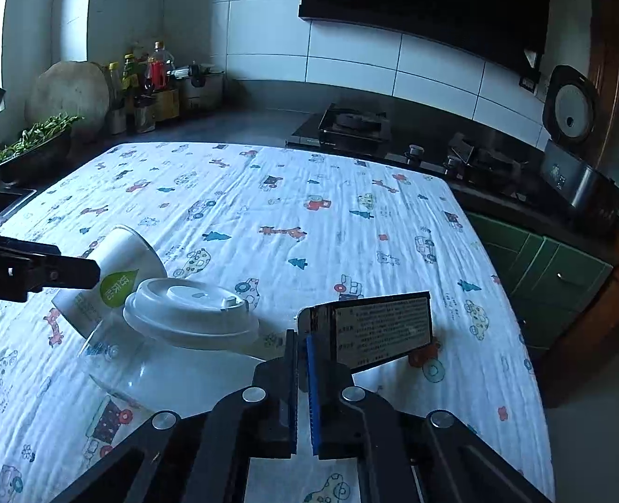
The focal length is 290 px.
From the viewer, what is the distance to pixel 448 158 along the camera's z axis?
0.643 metres

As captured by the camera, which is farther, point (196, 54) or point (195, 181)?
point (196, 54)

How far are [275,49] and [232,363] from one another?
3.577ft

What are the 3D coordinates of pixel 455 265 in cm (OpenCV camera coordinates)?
(17.1, 1.5, 30.7)

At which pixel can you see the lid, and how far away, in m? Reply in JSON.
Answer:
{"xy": [191, 311], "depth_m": 0.145}

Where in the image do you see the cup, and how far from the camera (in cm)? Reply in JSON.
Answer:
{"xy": [119, 276], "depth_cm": 16.8}

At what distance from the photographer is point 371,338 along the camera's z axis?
0.158m

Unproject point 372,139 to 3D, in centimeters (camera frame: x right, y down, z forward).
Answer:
(17.2, -30.4, 72.3)

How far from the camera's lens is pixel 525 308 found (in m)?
0.692

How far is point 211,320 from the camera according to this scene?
14.9 centimetres

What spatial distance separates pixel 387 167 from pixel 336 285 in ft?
1.186

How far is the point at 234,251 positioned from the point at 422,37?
0.995m

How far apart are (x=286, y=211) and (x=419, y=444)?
314mm

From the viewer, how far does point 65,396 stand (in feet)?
0.430

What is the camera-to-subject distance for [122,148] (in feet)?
1.802

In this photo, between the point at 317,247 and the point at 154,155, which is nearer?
the point at 317,247

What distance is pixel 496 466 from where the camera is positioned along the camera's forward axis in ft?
0.141

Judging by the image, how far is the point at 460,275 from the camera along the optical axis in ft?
0.961

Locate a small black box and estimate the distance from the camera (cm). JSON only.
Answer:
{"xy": [379, 330], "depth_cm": 16.4}

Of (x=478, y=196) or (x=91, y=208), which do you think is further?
(x=478, y=196)
